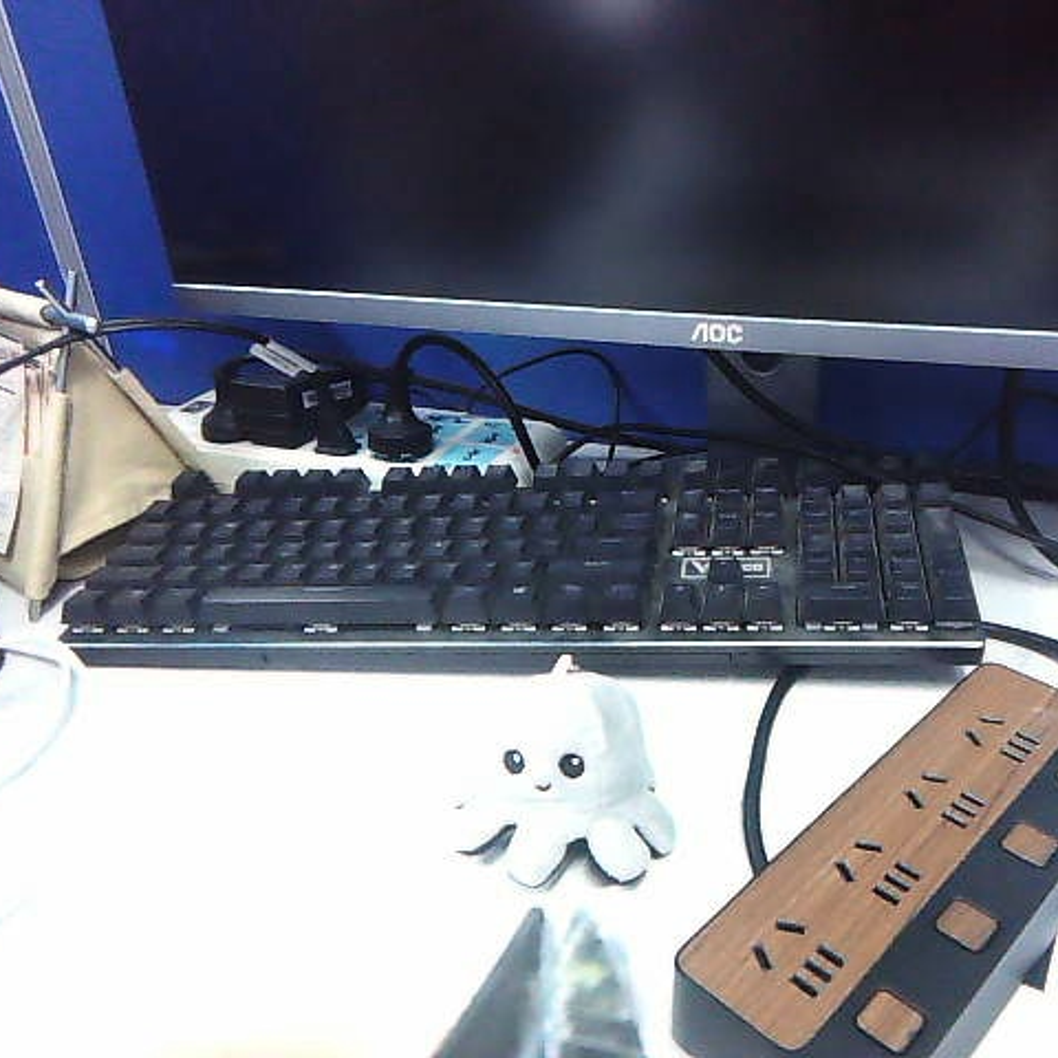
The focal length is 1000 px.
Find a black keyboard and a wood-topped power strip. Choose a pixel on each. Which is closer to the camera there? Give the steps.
Black keyboard: at (673, 563), depth: about 48.3 cm
Wood-topped power strip: at (889, 935), depth: about 29.2 cm
Compare the depths: 29.2 < 48.3
Closer to the camera: wood-topped power strip
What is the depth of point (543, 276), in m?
0.477
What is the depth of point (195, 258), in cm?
53.8
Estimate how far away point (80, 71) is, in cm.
68.2
